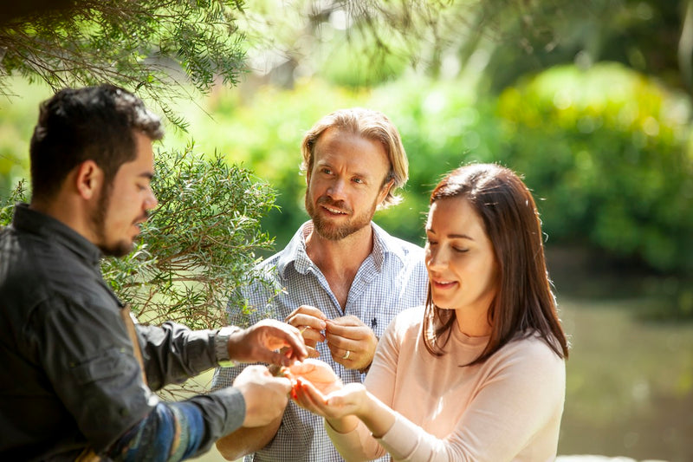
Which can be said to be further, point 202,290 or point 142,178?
point 202,290

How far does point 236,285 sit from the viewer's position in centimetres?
299

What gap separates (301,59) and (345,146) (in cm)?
65

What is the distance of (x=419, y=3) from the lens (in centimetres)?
362

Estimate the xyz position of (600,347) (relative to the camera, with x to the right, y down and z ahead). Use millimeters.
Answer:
(3231, 1475, 10906)

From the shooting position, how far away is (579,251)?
14.5 metres

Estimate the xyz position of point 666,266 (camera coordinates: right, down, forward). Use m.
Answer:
(5.11, 0.57, 13.71)

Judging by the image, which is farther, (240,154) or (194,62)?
(240,154)

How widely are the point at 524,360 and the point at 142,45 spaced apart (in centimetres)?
181

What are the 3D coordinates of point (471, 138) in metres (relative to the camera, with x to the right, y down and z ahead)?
(1.96, -1.45, 13.44)

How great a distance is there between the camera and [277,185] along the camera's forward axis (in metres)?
11.4

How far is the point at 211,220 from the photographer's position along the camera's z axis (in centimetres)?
299

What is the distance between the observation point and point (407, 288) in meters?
3.57

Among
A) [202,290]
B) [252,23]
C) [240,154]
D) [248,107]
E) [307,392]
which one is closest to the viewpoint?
[307,392]

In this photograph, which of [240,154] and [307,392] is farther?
[240,154]

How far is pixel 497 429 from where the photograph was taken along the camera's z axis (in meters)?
2.45

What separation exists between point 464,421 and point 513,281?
0.46m

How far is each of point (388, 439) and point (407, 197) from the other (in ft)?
29.7

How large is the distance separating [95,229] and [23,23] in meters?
1.37

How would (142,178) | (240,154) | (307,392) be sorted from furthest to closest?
(240,154)
(307,392)
(142,178)

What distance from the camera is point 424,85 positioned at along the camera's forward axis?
14.6 meters

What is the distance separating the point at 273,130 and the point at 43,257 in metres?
11.0

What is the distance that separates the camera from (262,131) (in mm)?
13023
